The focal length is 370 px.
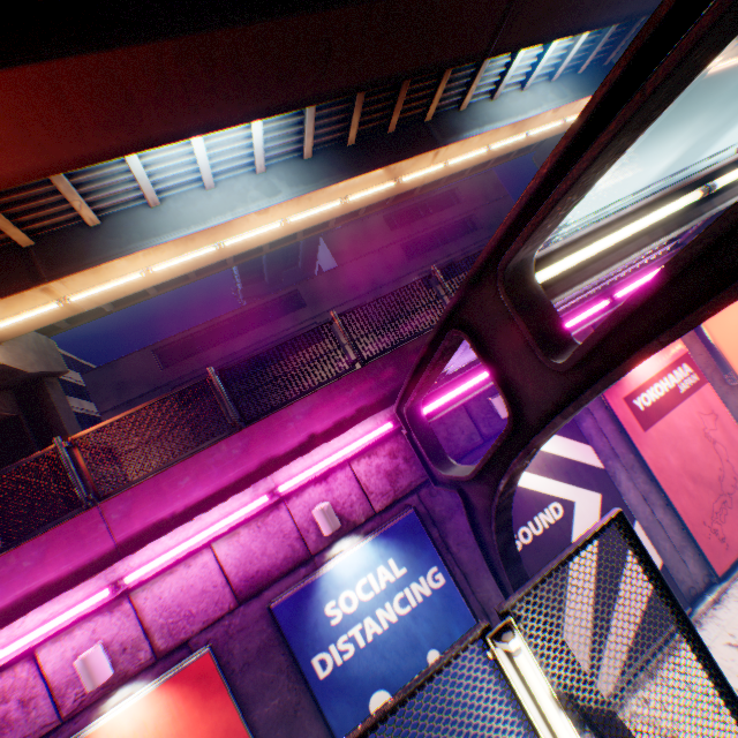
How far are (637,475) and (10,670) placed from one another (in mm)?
10550

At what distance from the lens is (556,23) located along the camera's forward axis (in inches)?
448

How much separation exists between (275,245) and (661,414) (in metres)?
16.2

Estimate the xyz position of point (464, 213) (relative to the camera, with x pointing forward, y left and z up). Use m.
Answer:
(33.84, -8.73, 14.22)

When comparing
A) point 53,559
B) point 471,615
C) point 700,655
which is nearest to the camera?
point 700,655

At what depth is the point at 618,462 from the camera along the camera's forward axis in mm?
7434

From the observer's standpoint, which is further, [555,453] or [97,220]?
[97,220]

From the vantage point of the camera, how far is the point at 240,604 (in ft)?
18.1

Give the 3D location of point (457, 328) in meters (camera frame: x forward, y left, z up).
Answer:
(3.27, -0.78, 0.36)

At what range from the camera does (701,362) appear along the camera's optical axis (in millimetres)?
8500

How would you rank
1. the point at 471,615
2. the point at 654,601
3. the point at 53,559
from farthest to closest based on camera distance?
the point at 654,601 > the point at 471,615 > the point at 53,559

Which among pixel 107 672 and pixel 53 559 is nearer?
pixel 107 672

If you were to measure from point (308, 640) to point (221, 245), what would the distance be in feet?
38.5

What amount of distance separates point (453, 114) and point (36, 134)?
1387 centimetres

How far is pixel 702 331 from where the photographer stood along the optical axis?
27.3 ft

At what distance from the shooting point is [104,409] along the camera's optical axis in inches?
949

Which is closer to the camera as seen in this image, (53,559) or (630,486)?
(53,559)

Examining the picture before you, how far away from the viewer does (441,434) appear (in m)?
6.74

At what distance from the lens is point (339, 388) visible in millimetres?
6594

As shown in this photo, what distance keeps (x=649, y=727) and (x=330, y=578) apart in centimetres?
546

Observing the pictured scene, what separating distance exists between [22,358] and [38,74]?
9.74 m

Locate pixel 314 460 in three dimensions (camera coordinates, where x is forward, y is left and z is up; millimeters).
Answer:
(6008, 892, -1493)

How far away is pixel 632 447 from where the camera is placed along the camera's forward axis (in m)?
7.45
